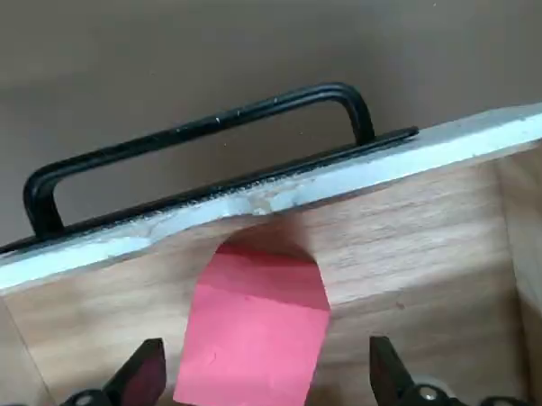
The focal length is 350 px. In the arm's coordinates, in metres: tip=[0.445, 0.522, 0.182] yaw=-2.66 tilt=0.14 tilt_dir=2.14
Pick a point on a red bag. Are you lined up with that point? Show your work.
Red bag: at (254, 345)
Where the gripper would land: (270, 338)
Error right in the image ≈ -0.006 m
Error up in the image ≈ 0.002 m
Image right, in the arm's axes = (cos(yaw), sin(yaw)) = (cos(-2.66), sin(-2.66)) = (-0.886, -0.463)
Image up, in the arm's axes = (-sin(yaw), cos(yaw)) = (0.463, -0.886)
Move = error right · image right + error up · image up = -0.006 · (-0.886, -0.463) + 0.002 · (0.463, -0.886) = (0.006, 0.001) m
New position = tip + move = (0.445, 0.522) + (0.006, 0.001) = (0.451, 0.523) m
Distance to move = √(0.006² + 0.001²) = 0.006 m
Lined up (within 0.02 m)? 0.006 < 0.02, so yes
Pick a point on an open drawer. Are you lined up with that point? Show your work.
Open drawer: at (423, 233)
Where the gripper would land: (270, 338)
Error right in the image ≈ 0.090 m
Error up in the image ≈ 0.030 m
Image right, in the arm's axes = (cos(yaw), sin(yaw)) = (cos(-2.66), sin(-2.66)) = (-0.886, -0.463)
Image up, in the arm's axes = (-sin(yaw), cos(yaw)) = (0.463, -0.886)
Move = error right · image right + error up · image up = 0.090 · (-0.886, -0.463) + 0.030 · (0.463, -0.886) = (-0.066, -0.068) m
New position = tip + move = (0.445, 0.522) + (-0.066, -0.068) = (0.379, 0.454) m
Distance to move = √((-0.066)² + (-0.068)²) = 0.095 m
Lined up (within 0.02 m)? 0.095 ≥ 0.02, so no
